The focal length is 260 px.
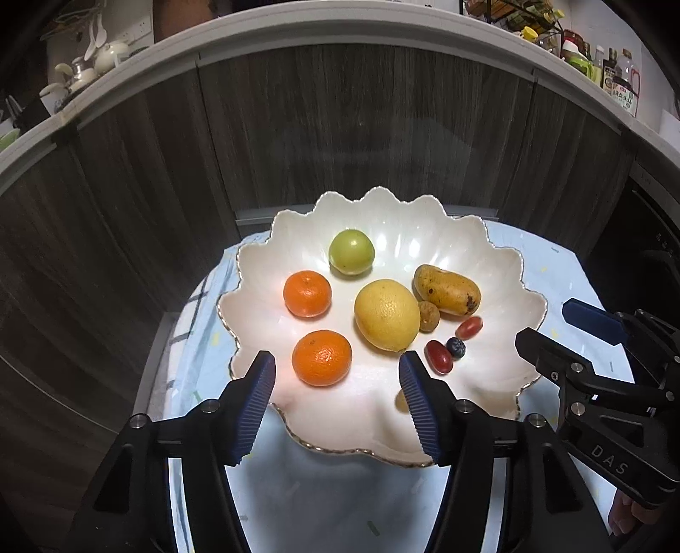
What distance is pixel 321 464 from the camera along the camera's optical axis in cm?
16.9

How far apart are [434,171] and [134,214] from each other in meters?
0.671

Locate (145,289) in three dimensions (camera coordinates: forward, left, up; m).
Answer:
(0.667, 0.605, 0.001)

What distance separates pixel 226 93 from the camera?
31.0 cm

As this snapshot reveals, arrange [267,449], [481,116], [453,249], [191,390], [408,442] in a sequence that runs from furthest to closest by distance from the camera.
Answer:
1. [481,116]
2. [453,249]
3. [191,390]
4. [267,449]
5. [408,442]

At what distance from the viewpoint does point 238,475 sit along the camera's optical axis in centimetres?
15.8

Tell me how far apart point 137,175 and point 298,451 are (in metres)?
0.583

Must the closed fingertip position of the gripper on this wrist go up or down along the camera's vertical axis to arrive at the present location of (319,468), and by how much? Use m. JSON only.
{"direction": "down", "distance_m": 0.103}

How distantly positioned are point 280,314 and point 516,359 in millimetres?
219

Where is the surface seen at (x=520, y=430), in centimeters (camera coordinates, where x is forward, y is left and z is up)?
(5.9, -5.9, -4.5)

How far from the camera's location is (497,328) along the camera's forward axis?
220 millimetres

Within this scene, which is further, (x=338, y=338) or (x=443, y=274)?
(x=443, y=274)

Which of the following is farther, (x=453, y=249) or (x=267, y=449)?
(x=453, y=249)

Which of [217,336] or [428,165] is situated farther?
[428,165]

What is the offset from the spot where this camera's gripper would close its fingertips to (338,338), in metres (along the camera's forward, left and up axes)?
(0.068, -0.002, -0.003)

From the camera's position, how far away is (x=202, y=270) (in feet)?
2.037

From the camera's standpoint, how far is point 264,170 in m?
0.431

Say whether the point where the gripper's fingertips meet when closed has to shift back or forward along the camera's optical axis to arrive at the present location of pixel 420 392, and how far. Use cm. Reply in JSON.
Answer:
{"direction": "back", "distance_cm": 4.5}

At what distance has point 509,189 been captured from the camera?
1.458ft

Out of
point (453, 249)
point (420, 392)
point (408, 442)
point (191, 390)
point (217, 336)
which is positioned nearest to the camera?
point (420, 392)

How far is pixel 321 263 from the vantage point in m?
0.288

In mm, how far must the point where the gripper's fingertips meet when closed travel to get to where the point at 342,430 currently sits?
73

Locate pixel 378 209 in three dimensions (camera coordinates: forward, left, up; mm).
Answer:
(296, -49, 95)

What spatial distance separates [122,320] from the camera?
0.546 meters

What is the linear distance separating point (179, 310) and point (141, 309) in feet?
0.469

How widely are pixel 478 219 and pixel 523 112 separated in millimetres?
322

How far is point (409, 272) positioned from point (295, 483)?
0.801ft
